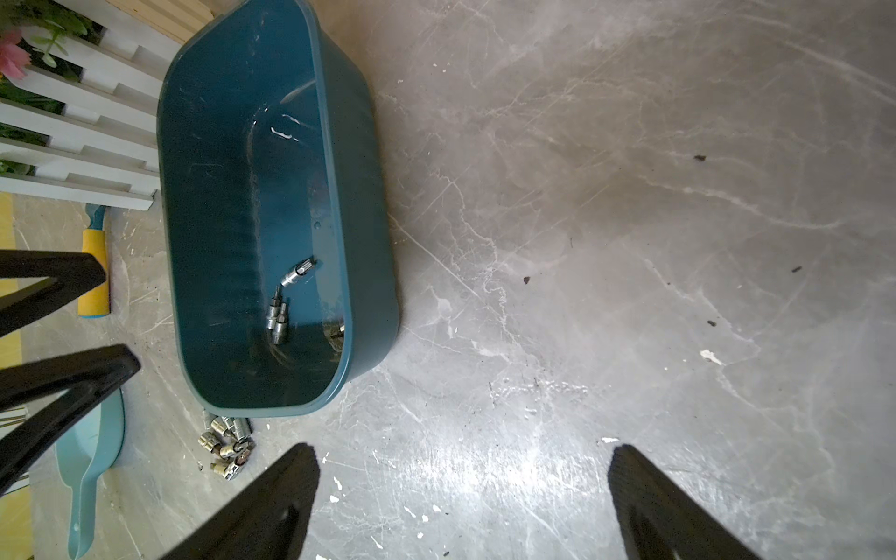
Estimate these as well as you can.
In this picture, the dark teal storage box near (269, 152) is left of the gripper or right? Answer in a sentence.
To grasp the dark teal storage box, the jaws have to slide left.
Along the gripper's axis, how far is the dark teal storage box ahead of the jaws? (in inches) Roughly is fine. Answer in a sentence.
The forward offset of the dark teal storage box from the gripper's fingertips along the approach axis is 9 inches.
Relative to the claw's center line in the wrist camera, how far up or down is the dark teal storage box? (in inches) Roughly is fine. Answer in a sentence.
In end-effector coordinates, the vertical delta from the gripper's pointing axis to the dark teal storage box is 2 inches up.
